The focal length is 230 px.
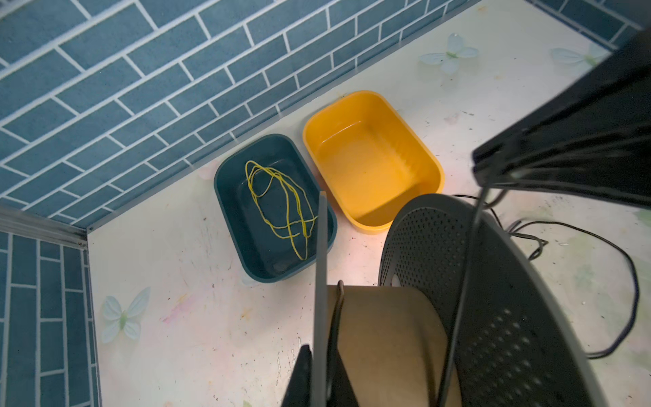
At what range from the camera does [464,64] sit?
48.5 cm

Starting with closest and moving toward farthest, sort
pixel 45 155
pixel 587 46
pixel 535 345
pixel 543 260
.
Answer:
pixel 535 345, pixel 543 260, pixel 45 155, pixel 587 46

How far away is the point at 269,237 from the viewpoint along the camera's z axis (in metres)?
0.432

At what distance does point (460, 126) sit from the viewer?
44.0 centimetres

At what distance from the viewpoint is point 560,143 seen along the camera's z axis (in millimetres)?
81

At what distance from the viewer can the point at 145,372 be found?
40.0cm

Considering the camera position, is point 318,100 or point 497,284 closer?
point 497,284

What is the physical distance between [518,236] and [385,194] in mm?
213

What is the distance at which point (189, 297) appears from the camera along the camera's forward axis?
16.91 inches

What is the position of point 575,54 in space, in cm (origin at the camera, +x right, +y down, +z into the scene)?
(50.2, -30.6, 44.5)

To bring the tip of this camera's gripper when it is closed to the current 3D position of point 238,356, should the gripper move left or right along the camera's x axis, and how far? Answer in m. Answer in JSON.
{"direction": "left", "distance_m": 0.129}

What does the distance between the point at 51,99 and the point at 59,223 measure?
0.972ft

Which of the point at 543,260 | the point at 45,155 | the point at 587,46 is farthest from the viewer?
the point at 587,46

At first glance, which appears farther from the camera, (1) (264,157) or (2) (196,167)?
(2) (196,167)

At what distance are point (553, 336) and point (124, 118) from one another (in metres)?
0.583

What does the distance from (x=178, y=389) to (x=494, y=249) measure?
490 millimetres

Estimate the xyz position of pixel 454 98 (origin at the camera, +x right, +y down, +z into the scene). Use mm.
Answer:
(280, -235, 462)

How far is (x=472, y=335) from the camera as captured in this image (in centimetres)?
9.1

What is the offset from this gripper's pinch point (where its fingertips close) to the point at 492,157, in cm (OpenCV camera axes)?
(8.0, -7.8, 0.8)

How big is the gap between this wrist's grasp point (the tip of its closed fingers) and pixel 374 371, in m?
0.028

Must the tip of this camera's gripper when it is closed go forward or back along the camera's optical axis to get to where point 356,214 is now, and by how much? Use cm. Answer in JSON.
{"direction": "forward", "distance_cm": 32.0}

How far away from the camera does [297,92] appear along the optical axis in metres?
0.541

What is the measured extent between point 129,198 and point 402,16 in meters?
0.752

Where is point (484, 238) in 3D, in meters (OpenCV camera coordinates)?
(0.063, 0.006, 0.085)

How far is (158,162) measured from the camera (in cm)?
51.6

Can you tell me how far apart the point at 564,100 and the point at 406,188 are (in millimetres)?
341

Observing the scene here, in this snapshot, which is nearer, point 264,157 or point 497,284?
point 497,284
